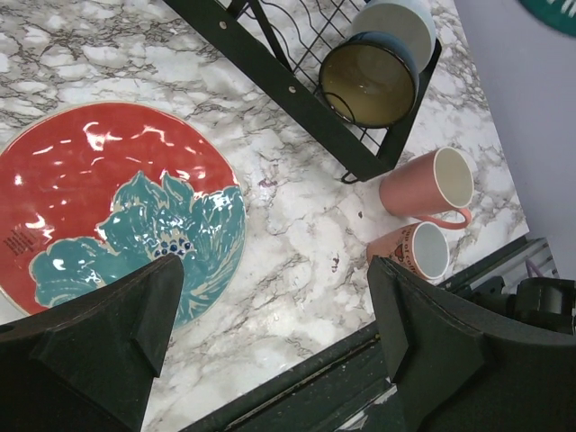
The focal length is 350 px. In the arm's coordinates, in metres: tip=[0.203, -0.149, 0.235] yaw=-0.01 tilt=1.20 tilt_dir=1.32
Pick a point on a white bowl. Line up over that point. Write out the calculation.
White bowl: pixel (402, 18)
Where the gripper would land: (161, 291)
Gap right in the image ≈ 0.237 m
Gap up in the image ≈ 0.336 m
Image right, in the arm's axes = (cos(yaw), sin(yaw)) = (cos(-0.01), sin(-0.01)) = (1.000, -0.010)
Image up, in the arm's axes = (-sin(yaw), cos(yaw)) = (0.010, 1.000)
Move = gap right × image right + gap up × image up = 0.237 × (1.000, -0.010) + 0.336 × (0.010, 1.000) = (0.240, 0.334) m
Goal = tip + move = (0.203, -0.149) + (0.240, 0.334) = (0.443, 0.185) m
Distance to move = √(0.240² + 0.334²) = 0.411 m
Already lined up (within 0.02 m)? 0.411 ≥ 0.02, so no
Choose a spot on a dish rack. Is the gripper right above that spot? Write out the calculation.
Dish rack: pixel (271, 35)
Where the gripper would land: (161, 291)
Gap right in the image ≈ 0.065 m
Gap up in the image ≈ 0.251 m
Image right, in the arm's axes = (cos(yaw), sin(yaw)) = (cos(-0.01), sin(-0.01)) = (1.000, -0.010)
Image up, in the arm's axes = (-sin(yaw), cos(yaw)) = (0.010, 1.000)
Move = gap right × image right + gap up × image up = 0.065 × (1.000, -0.010) + 0.251 × (0.010, 1.000) = (0.068, 0.250) m
Goal = tip + move = (0.203, -0.149) + (0.068, 0.250) = (0.271, 0.101) m
Distance to move = √(0.068² + 0.250²) = 0.259 m
Lined up (within 0.02 m)? 0.259 ≥ 0.02, so no
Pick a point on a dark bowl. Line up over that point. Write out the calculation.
Dark bowl: pixel (369, 74)
Where the gripper would land: (161, 291)
Gap right in the image ≈ 0.216 m
Gap up in the image ≈ 0.274 m
Image right, in the arm's axes = (cos(yaw), sin(yaw)) = (cos(-0.01), sin(-0.01)) = (1.000, -0.010)
Image up, in the arm's axes = (-sin(yaw), cos(yaw)) = (0.010, 1.000)
Move = gap right × image right + gap up × image up = 0.216 × (1.000, -0.010) + 0.274 × (0.010, 1.000) = (0.219, 0.272) m
Goal = tip + move = (0.203, -0.149) + (0.219, 0.272) = (0.422, 0.123) m
Distance to move = √(0.219² + 0.272²) = 0.349 m
Already lined up (within 0.02 m)? 0.349 ≥ 0.02, so no
